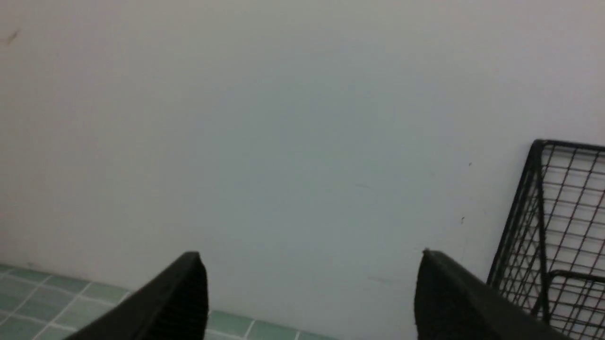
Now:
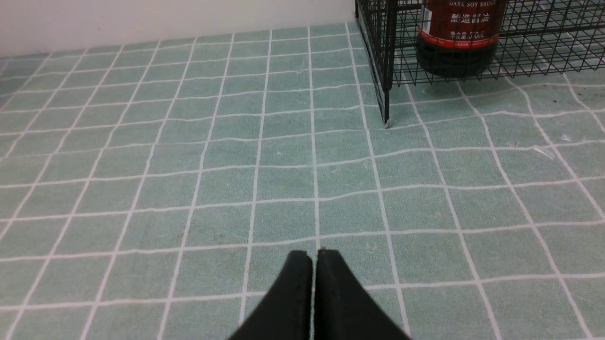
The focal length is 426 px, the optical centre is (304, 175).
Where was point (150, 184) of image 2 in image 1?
out of view
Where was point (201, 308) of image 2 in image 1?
out of view
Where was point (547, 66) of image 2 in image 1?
out of view
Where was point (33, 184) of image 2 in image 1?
out of view
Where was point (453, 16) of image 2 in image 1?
out of view
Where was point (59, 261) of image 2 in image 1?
out of view
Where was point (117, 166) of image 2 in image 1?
out of view
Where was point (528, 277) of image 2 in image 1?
out of view
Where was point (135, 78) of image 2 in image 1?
out of view
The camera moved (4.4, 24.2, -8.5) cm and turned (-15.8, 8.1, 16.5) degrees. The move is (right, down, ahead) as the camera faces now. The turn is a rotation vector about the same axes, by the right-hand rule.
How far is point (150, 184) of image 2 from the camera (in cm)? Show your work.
In image 1: out of view, so can't triangulate
Estimated depth ≈ 34.3 cm
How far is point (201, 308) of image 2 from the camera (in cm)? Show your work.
In image 1: out of view, so can't triangulate
Estimated depth ≈ 25.9 cm
